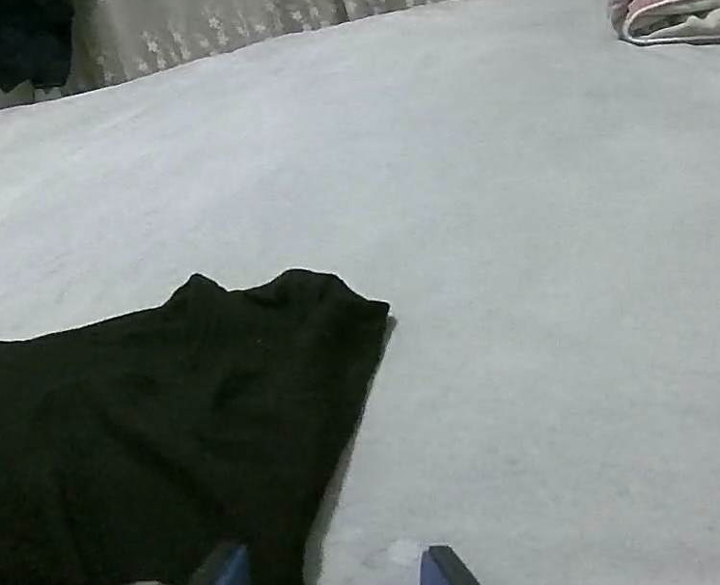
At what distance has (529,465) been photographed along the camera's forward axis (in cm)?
18.3

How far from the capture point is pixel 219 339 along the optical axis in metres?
0.28

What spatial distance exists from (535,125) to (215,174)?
0.23 metres

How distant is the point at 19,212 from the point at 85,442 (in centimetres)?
49.6

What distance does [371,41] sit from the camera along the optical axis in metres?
0.90

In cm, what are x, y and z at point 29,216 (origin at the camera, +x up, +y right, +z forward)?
(7.6, -29.7, 59.9)

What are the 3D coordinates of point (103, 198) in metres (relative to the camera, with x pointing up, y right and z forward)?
(0.082, -0.210, 0.563)

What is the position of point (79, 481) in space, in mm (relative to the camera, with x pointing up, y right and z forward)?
(-54, -83, 195)

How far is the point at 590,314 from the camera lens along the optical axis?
0.24 metres

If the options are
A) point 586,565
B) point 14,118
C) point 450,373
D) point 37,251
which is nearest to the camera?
point 586,565

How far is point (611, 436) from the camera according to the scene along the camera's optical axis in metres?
0.18

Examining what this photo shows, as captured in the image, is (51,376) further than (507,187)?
No

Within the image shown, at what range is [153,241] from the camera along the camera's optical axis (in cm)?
42.8

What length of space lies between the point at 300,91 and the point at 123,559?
618 millimetres

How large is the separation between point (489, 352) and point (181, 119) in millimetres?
622

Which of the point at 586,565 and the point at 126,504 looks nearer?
the point at 586,565

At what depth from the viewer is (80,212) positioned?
1.818 feet

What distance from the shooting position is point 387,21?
42.26 inches

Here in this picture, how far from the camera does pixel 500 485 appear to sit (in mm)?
179

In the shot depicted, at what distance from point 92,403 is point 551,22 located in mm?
679

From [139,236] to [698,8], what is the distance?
1.659ft

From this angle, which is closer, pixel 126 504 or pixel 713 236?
pixel 126 504

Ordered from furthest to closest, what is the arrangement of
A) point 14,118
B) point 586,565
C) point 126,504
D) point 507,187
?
1. point 14,118
2. point 507,187
3. point 126,504
4. point 586,565
